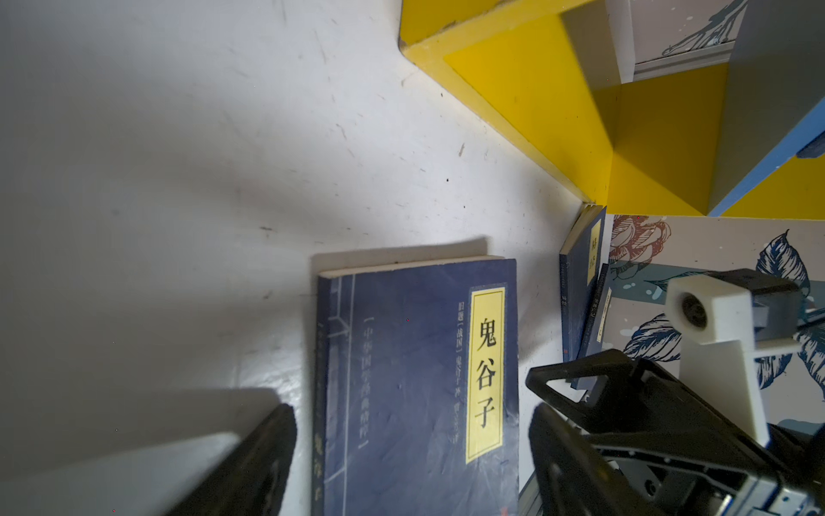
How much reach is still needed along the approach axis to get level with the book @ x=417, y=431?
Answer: 0.025 meters forward.
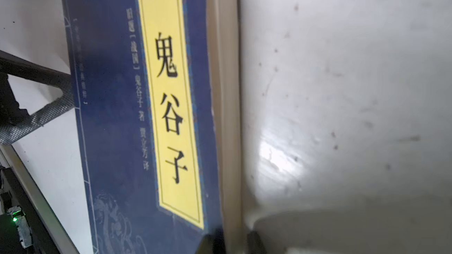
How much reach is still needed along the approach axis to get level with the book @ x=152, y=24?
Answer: 0.042 meters forward.
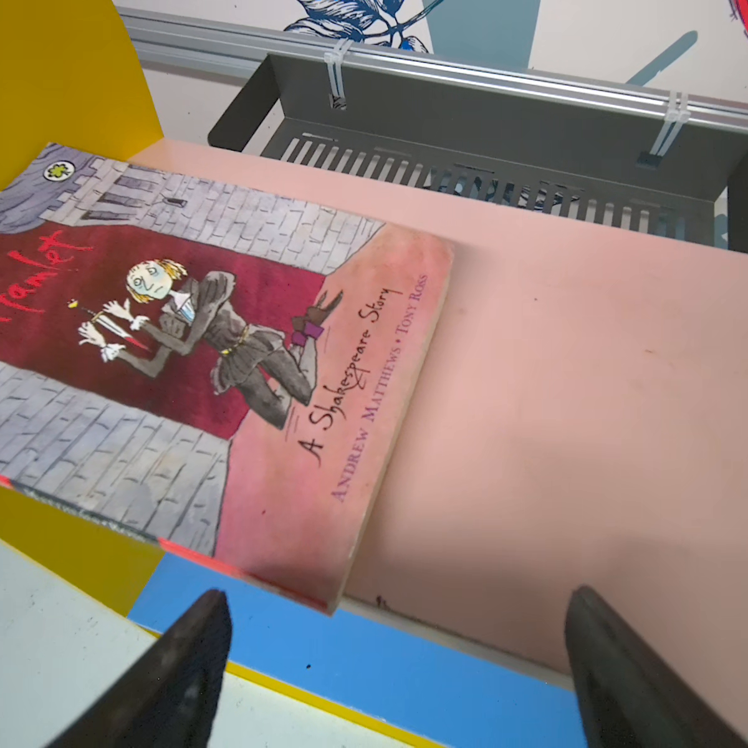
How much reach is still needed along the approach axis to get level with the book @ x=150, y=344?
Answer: 0.068 meters forward.
